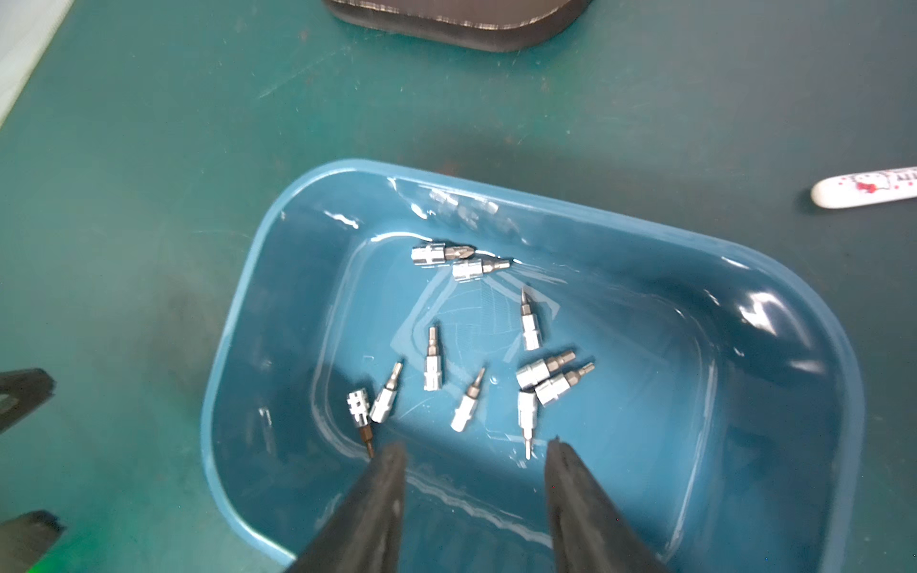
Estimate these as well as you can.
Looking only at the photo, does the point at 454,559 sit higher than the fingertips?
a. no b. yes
a
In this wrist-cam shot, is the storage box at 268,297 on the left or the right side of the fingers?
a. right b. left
b
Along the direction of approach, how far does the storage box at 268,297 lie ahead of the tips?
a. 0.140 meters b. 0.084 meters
b
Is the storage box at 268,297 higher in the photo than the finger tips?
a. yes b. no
a
